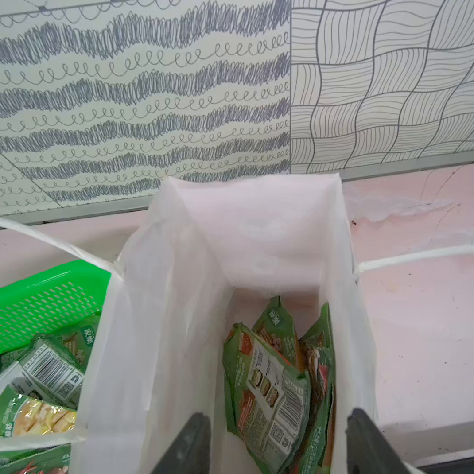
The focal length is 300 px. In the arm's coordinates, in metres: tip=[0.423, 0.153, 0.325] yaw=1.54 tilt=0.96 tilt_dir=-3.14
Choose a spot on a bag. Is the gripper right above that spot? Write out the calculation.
Bag: at (230, 245)
Spot straight below the gripper: (286, 429)
Gap right in the image ≈ -0.049 m
Gap up in the image ≈ 0.139 m
Image right, in the arm's axes = (cos(yaw), sin(yaw)) = (cos(1.54), sin(1.54)) = (0.031, 1.000)
Image up, in the arm's axes = (-sin(yaw), cos(yaw)) = (-1.000, 0.031)
Move = gap right × image right + gap up × image up = -0.049 × (0.031, 1.000) + 0.139 × (-1.000, 0.031) = (-0.141, -0.045) m
Goal = tip + move = (0.423, 0.153) + (-0.141, -0.045) = (0.282, 0.108) m
Distance to move = √((-0.141)² + (-0.045)²) = 0.148 m
Lined up (within 0.02 m)? 0.148 ≥ 0.02, so no
